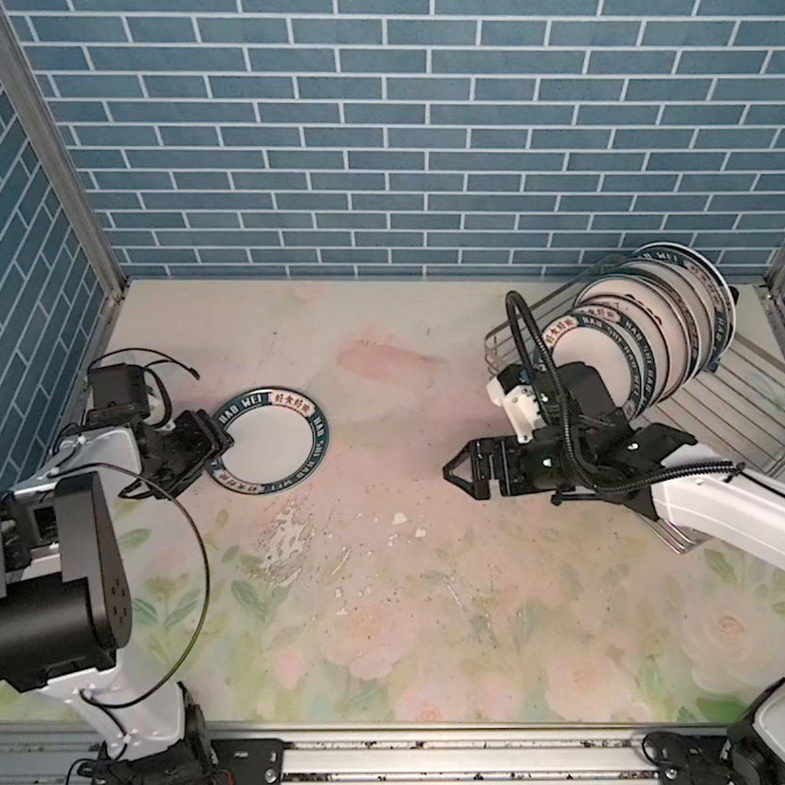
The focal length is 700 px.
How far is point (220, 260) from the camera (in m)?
1.241
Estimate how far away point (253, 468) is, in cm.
97.3
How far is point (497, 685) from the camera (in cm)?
82.3
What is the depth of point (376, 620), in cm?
86.2
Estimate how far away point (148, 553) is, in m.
0.924
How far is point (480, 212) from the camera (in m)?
1.156
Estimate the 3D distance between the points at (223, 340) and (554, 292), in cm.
54.5
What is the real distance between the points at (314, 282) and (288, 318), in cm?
8.8
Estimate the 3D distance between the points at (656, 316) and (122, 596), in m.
0.743
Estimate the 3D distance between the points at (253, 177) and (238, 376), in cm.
31.6
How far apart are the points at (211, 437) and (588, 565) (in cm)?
51.0
